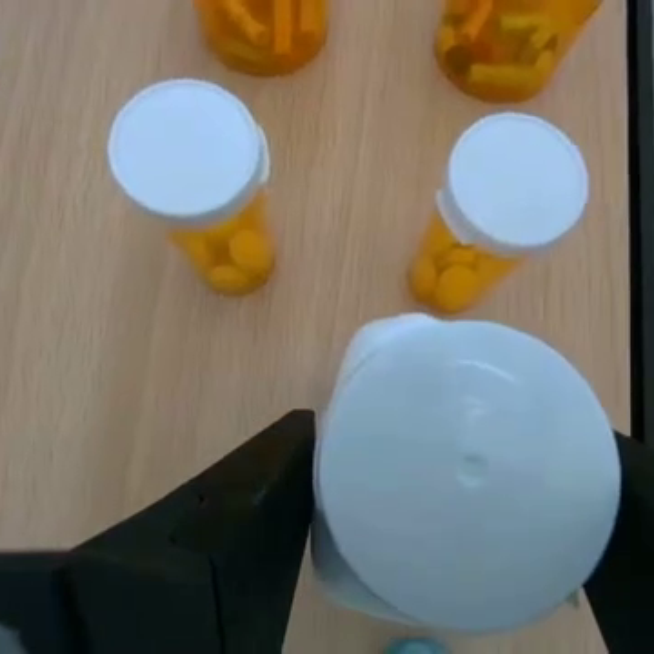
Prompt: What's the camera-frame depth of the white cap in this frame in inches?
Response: around 3.0 inches

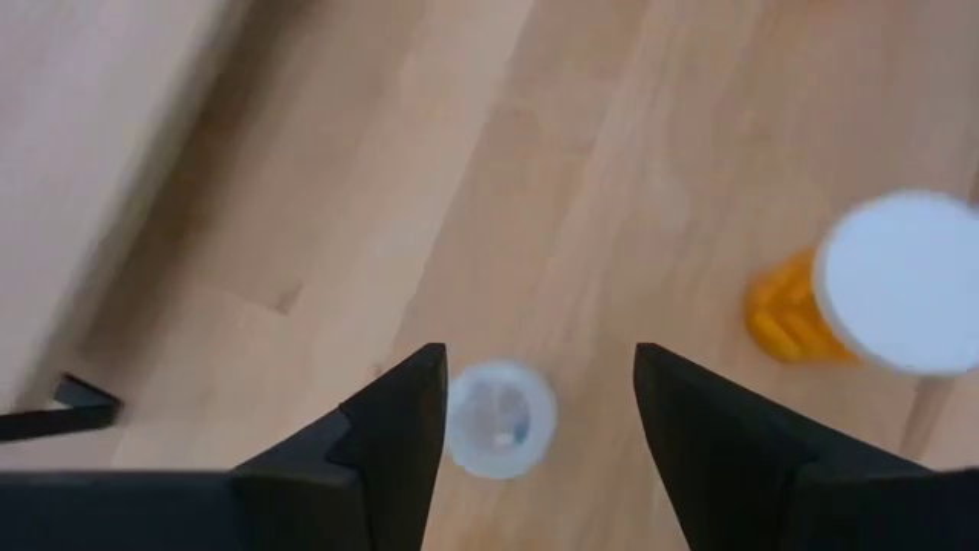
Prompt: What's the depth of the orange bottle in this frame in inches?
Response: around 4.7 inches

